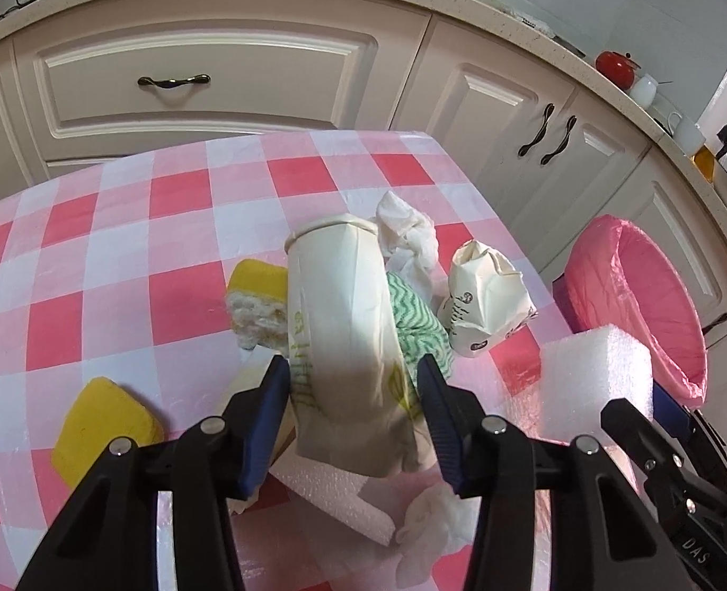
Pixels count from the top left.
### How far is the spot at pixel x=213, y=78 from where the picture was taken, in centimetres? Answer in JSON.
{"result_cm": 38.0}

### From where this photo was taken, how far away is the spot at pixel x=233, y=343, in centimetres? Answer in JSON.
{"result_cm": 19.4}

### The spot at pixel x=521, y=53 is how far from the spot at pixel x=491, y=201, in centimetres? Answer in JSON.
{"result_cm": 35.1}

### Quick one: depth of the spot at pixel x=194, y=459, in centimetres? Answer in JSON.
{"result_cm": 6.2}

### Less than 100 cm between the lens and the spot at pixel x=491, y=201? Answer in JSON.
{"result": true}

